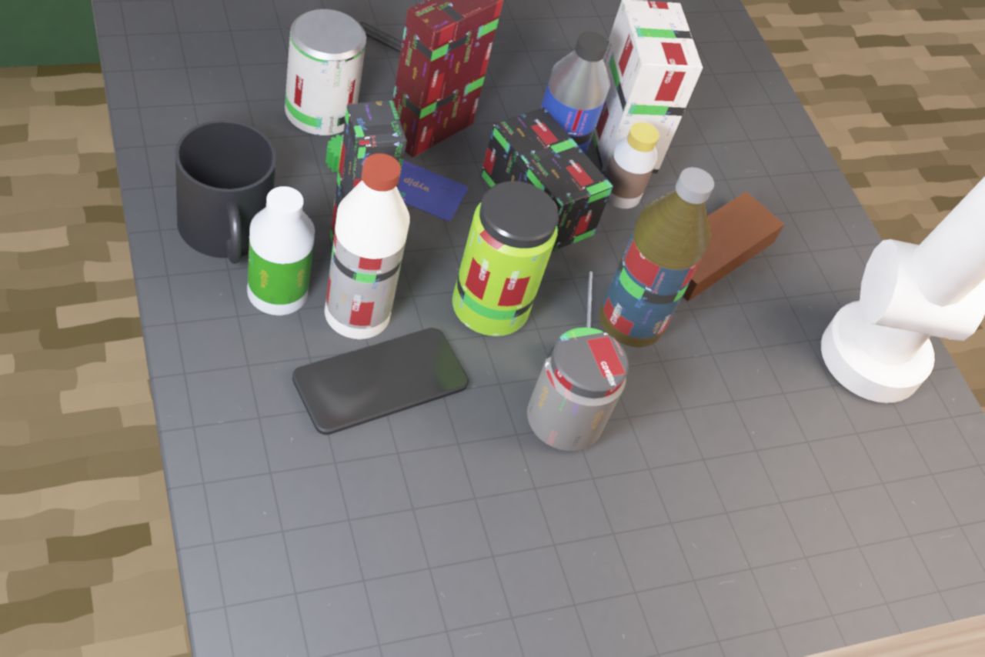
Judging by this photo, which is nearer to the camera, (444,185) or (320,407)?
(320,407)

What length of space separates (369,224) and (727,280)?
0.423m

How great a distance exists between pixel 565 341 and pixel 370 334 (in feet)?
0.634

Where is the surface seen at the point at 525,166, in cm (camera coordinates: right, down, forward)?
(3.2, -15.9, 118.4)

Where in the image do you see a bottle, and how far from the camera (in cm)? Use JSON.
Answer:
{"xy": [632, 165], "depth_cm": 122.3}

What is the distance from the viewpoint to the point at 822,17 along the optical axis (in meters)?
2.726

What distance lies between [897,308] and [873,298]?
40 mm

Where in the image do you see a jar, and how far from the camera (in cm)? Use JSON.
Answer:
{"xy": [505, 258], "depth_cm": 104.4}

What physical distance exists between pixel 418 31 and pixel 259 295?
292 millimetres

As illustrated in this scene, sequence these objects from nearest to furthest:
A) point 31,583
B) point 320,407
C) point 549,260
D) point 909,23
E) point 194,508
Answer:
point 194,508
point 320,407
point 549,260
point 31,583
point 909,23

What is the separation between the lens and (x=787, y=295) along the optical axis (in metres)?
1.244

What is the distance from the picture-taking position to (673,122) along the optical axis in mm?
1252

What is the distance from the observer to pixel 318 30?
1.183 metres

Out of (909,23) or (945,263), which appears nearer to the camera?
(945,263)

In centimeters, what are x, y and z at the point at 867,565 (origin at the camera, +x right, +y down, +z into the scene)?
(33.1, 20.9, 106.8)

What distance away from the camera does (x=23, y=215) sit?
197.6 centimetres

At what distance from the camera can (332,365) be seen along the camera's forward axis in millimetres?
1076

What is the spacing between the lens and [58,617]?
5.242 feet

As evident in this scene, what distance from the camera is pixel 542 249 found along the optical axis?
104.9 centimetres
